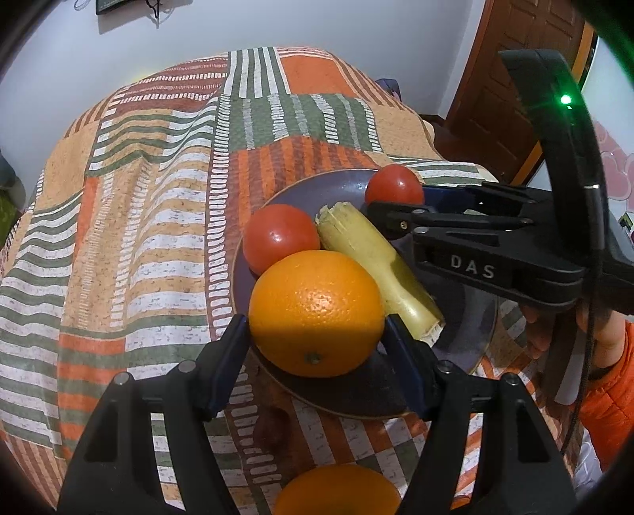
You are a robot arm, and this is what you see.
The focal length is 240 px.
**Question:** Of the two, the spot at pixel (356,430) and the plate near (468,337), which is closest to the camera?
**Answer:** spot at pixel (356,430)

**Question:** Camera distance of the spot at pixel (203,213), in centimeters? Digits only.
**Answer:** 18.9

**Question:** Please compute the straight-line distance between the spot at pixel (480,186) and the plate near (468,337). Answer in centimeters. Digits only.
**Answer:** 11.0

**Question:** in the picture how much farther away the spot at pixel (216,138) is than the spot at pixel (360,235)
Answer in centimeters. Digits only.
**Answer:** 8.5

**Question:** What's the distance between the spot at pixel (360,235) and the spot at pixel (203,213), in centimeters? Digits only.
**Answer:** 13.2

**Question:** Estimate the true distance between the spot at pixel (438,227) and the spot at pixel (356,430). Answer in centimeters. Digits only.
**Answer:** 12.2

